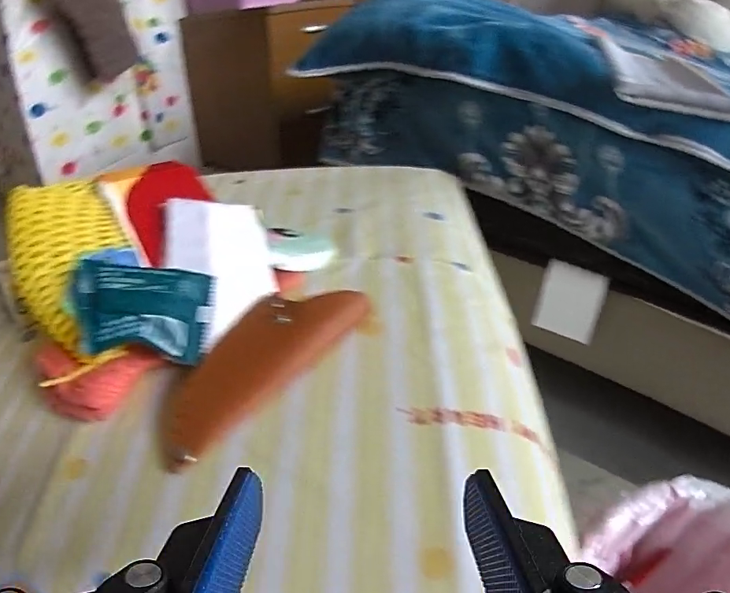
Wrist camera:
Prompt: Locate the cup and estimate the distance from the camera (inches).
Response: I'd need a view that shows the cup, and this one doesn't.

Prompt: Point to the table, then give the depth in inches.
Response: column 395, row 394, 9.9 inches

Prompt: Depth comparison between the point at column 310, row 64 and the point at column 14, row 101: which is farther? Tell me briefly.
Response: The point at column 14, row 101, I'd say.

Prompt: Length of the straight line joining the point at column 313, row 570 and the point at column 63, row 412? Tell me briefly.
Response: roughly 6.9 inches

